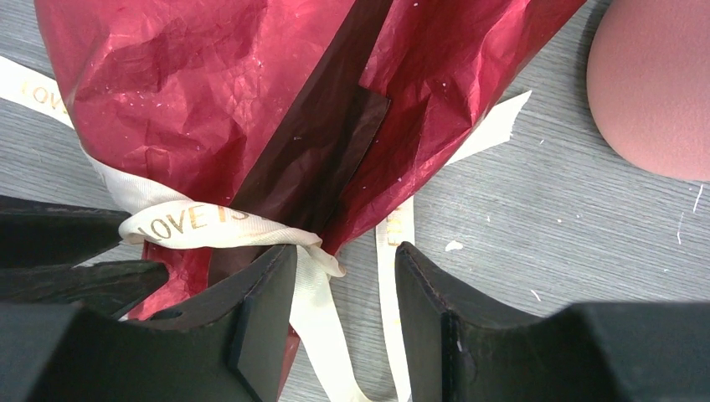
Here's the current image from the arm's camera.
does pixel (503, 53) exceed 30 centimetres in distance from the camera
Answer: No.
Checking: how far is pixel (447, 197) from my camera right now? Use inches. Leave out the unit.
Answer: 8.8
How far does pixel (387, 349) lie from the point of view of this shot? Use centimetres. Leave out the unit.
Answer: 23.8
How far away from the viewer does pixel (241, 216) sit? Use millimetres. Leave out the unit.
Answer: 126
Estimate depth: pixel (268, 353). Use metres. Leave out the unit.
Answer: 0.098
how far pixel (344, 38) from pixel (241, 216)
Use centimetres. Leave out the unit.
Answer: 8.4
